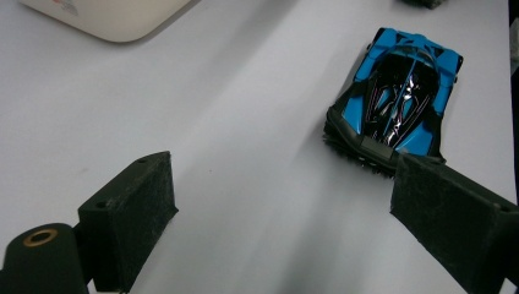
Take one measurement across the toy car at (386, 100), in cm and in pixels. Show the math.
Physical size: about 6.3 cm
Edge pixels: (344, 93), (443, 111)
Apparent size = sqrt((443 - 344)^2 + (111 - 93)^2) = 101 px
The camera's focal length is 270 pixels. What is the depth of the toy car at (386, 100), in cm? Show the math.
Distance from the camera = focal length * physical size / apparent size = 270 * 6.3 / 101 = 16.8 cm
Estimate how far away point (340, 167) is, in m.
0.176
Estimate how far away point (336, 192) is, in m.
0.166
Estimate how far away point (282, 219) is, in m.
0.157
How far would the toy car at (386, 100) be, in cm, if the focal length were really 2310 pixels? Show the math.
Distance from the camera = focal length * physical size / apparent size = 2310 * 6.3 / 101 = 144.1 cm
